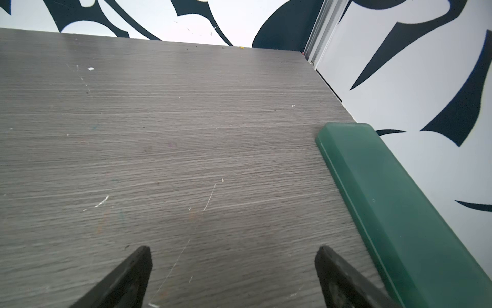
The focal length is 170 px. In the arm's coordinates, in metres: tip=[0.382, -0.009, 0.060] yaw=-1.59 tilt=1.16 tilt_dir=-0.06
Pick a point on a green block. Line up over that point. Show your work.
Green block: at (386, 199)
Where the gripper would land: (226, 271)
Error right in the picture ~ 0.148 m
Error up in the picture ~ 0.051 m
Picture right, in the arm's axes = (cos(yaw), sin(yaw)) = (cos(-1.59), sin(-1.59)) = (-0.019, -1.000)
Picture up, in the arm's axes = (-sin(yaw), cos(yaw)) = (1.000, -0.019)
Move = error right * picture right + error up * picture up = 0.148 * (-0.019, -1.000) + 0.051 * (1.000, -0.019) = (0.048, -0.149) m
Goal = tip + move = (0.382, -0.009) + (0.048, -0.149) = (0.430, -0.158) m
Distance to move = sqrt(0.048**2 + (-0.149)**2) = 0.157 m
Lined up before moving (within 0.02 m)? 0.157 >= 0.02, so no
